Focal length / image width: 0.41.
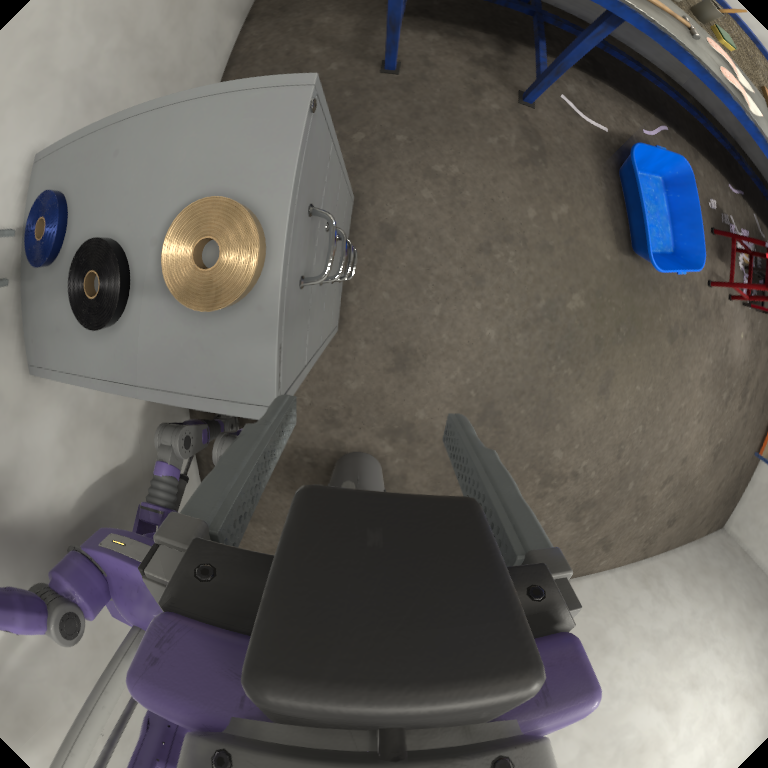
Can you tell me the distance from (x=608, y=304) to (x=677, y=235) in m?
0.59

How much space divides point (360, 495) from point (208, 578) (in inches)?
1.39

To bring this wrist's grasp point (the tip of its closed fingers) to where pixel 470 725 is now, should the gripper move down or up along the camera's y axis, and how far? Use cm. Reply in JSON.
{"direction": "down", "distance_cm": 2.5}

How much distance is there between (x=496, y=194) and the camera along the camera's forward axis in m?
0.92

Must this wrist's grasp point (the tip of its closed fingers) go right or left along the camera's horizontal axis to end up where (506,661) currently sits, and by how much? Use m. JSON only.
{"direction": "right", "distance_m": 0.019}

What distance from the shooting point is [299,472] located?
49.63 inches

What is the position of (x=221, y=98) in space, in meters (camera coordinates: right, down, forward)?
(-0.212, -0.373, 0.250)

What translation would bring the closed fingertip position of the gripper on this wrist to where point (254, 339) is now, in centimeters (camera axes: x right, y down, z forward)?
(-15.3, -7.4, 19.5)

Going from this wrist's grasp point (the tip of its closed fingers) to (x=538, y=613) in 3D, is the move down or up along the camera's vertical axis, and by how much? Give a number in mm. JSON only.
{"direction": "down", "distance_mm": 27}

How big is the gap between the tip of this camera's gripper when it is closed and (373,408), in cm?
100.5

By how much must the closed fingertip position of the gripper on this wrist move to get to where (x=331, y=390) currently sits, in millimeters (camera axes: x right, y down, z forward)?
(-186, 5, 975)

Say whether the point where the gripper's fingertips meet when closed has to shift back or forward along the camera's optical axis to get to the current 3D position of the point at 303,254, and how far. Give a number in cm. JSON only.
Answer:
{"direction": "forward", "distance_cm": 25.3}

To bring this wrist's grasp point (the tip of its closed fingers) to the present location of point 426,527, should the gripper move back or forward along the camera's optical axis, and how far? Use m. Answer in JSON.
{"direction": "back", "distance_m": 0.126}

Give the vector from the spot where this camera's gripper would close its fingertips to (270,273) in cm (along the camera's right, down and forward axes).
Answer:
(-12.6, -14.8, 17.0)

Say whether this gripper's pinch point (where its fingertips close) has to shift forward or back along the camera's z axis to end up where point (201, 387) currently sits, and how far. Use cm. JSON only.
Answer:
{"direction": "forward", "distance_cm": 21.4}

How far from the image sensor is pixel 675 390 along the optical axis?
119.1cm

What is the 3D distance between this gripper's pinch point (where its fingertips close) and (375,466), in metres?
1.05

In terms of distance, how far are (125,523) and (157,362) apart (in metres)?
0.78

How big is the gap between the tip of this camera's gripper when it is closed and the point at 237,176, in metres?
0.34

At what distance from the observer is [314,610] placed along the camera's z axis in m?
0.03
